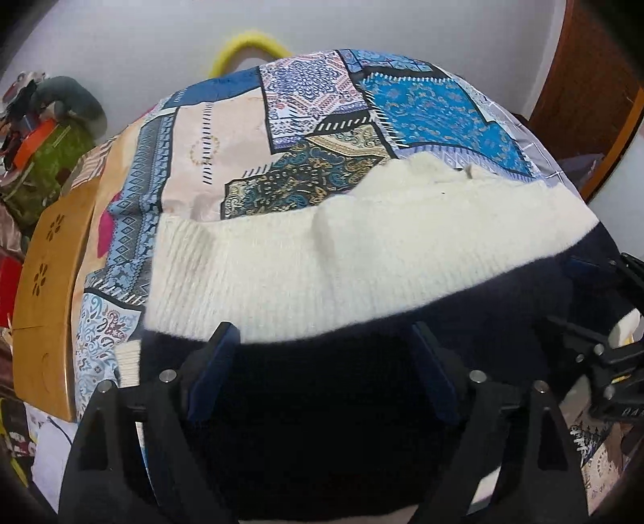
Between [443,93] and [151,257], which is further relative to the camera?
[443,93]

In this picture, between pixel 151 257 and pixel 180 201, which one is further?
pixel 180 201

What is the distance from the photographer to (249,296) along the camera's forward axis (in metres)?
0.122

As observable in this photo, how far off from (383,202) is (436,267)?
0.048 meters

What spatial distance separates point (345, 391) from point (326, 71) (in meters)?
0.490

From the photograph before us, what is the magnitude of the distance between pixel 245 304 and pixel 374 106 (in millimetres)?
325

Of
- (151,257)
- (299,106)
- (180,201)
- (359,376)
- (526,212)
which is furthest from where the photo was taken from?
(299,106)

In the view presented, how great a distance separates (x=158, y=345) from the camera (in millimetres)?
102

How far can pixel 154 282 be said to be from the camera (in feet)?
0.375

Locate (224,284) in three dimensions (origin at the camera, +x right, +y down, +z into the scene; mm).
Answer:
(-53, 13, 126)

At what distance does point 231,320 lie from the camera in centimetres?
11.6

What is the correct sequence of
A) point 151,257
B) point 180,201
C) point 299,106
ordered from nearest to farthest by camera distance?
point 151,257, point 180,201, point 299,106

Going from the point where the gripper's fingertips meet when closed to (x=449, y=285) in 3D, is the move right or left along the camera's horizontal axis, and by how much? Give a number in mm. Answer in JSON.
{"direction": "right", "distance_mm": 66}

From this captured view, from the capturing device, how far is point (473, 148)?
257mm

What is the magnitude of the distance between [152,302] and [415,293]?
0.138 m

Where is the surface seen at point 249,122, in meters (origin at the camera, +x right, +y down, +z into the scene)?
(-0.115, -0.216, 0.334)

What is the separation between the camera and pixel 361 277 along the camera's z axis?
11.6cm

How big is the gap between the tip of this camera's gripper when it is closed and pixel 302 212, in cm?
7.0

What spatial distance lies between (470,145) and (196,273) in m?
0.338

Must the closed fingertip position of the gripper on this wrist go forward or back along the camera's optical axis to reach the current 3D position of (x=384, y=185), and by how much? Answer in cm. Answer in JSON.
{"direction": "forward", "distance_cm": 5.3}

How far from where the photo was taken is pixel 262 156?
1.070 ft

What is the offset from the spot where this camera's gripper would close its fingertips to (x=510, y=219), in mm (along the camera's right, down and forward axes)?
(130, -62, 3)

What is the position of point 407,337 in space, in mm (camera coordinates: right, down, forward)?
(40, 36, 107)

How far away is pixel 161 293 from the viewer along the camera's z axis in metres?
0.113

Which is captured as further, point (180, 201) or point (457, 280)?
point (180, 201)

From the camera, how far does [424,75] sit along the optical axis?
0.368 metres

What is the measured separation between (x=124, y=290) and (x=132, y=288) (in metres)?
0.011
